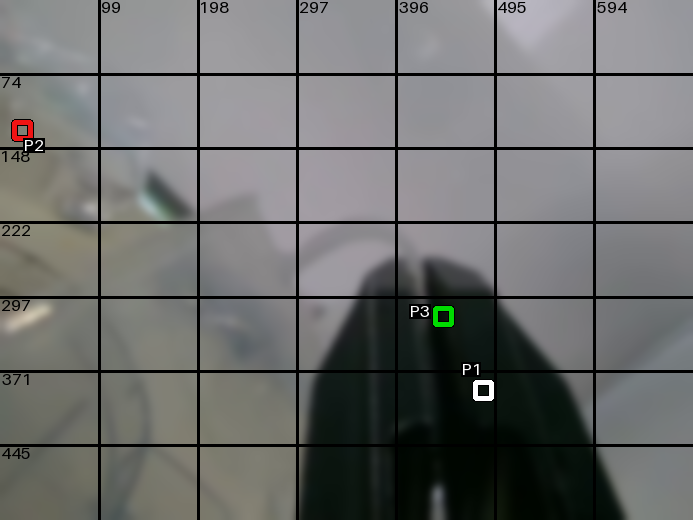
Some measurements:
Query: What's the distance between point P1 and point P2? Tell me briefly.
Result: ~0.486 meters
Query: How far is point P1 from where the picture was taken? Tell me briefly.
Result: It's roughly 0.063 meters from the lens.
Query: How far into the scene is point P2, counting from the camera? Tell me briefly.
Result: 0.424 meters, roughly.
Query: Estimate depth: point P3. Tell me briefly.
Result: The depth is 0.076 meters.
